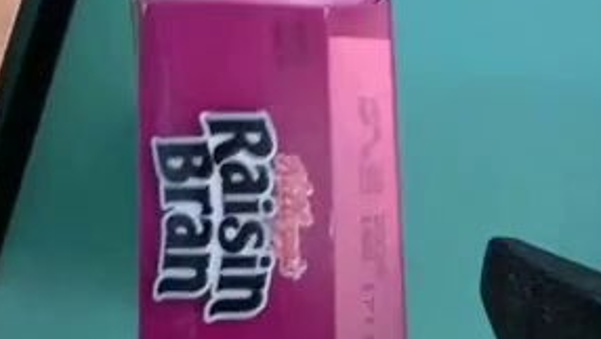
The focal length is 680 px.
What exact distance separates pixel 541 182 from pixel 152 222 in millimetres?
166

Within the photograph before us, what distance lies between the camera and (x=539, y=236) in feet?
0.763

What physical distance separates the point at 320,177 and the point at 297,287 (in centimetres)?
1.7

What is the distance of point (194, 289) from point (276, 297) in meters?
0.012

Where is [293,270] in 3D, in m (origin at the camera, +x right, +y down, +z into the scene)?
(-0.002, 0.015, 0.104)

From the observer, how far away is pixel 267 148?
10.2cm

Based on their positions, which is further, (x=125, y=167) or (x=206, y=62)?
(x=125, y=167)

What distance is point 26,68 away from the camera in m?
0.181

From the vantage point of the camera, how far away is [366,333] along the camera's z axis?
107 millimetres

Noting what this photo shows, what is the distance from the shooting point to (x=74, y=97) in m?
0.209

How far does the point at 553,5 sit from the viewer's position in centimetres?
23.6

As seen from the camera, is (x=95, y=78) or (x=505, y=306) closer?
(x=505, y=306)

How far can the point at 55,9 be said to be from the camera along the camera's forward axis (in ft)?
0.633

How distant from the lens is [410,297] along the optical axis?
0.735ft

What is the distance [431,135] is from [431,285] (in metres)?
0.047

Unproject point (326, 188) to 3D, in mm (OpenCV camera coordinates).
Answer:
(3, 3, 105)

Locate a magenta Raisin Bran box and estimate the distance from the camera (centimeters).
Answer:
[272, 213], 10.3 centimeters
